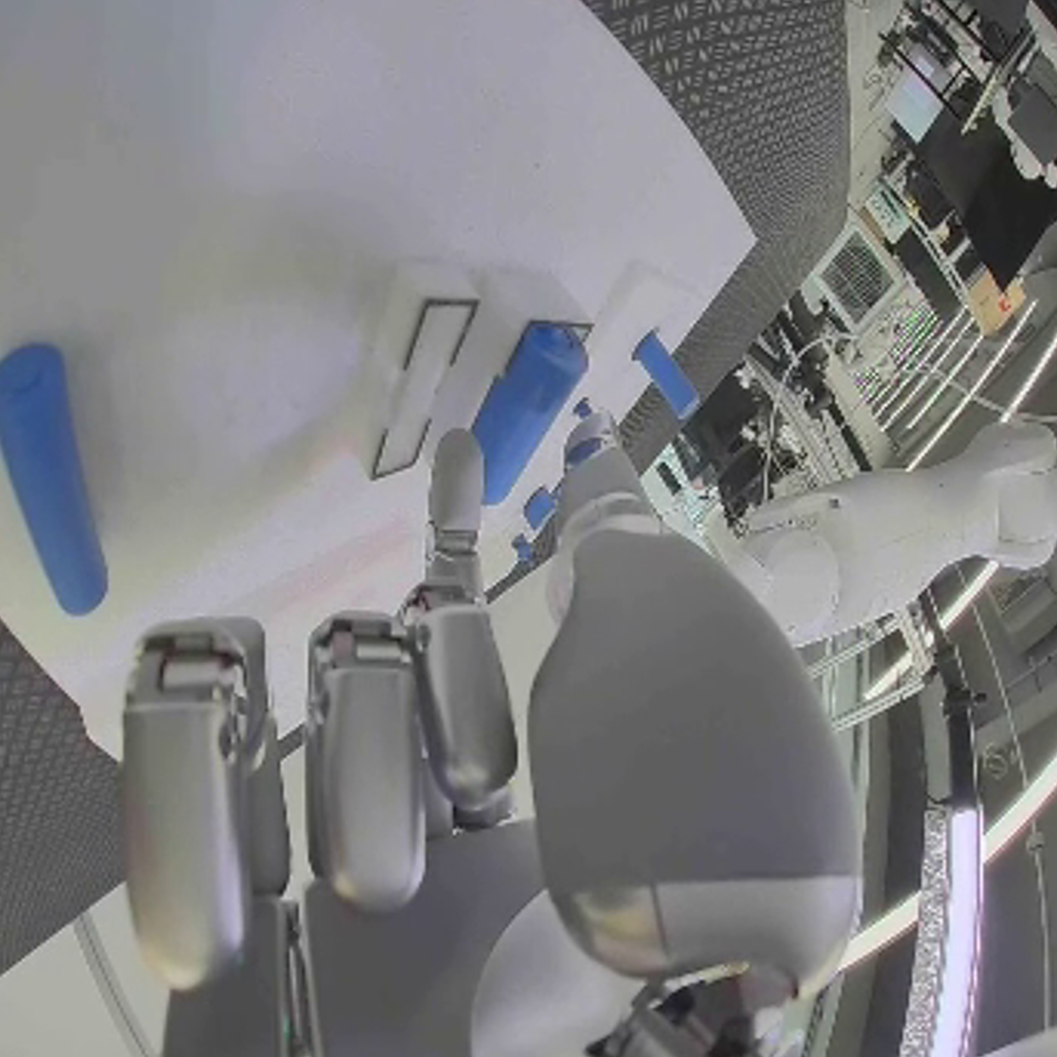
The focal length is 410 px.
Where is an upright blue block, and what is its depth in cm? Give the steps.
Pixel: (528, 405)
Edge pixels: (491, 392), (550, 426)
Apparent span = sqrt((550 - 491)**2 + (426 - 392)**2) = 68 px
Physical span ~ 2.2 cm
Depth = focal length * physical span / apparent span = 410 * 2.2 / 68 = 13.3 cm
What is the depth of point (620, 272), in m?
0.160
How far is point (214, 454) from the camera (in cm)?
9.1
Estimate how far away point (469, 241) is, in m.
0.100
